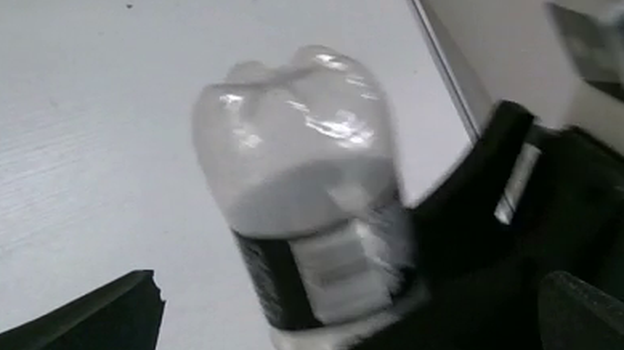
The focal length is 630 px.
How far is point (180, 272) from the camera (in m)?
0.48
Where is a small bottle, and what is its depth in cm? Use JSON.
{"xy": [294, 142], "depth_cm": 18.5}
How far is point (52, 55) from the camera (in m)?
0.46
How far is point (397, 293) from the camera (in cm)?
21.3
